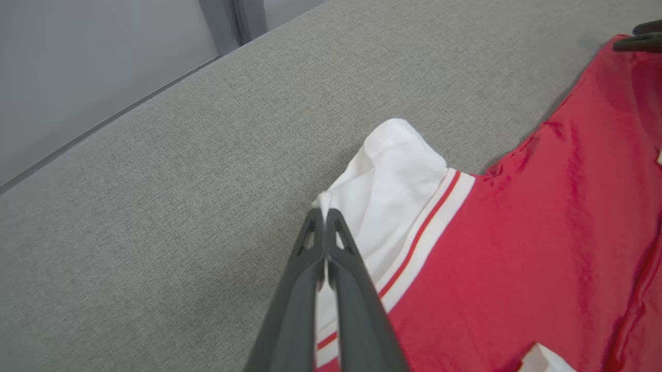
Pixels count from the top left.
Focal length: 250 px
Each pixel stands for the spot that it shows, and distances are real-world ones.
> How distant is the spot at (560, 275) from the spot at (448, 178)? Use a full sentence.
Going straight from the spot at (448, 178) to the spot at (560, 275) covers 10.3 centimeters.
> How distant is the spot at (502, 295) from the spot at (608, 309)? Use a full sentence.
Going straight from the spot at (608, 309) to the spot at (502, 295) covers 8.0 centimeters.
> How distant is the spot at (168, 124) from the spot at (392, 48)? Use a full sentence.
Going straight from the spot at (392, 48) to the spot at (168, 124) covers 20.0 centimeters.
> Which is closer to where the photo was taken from, the spot at (392, 48) or the spot at (448, 178)? Use a full sentence.
Between the spot at (392, 48) and the spot at (448, 178), the one closer to the camera is the spot at (448, 178).
> How far from the camera would you say the spot at (560, 275) is? Use a full sentence.
Measured from the camera, the spot at (560, 275) is 16.9 centimeters away.
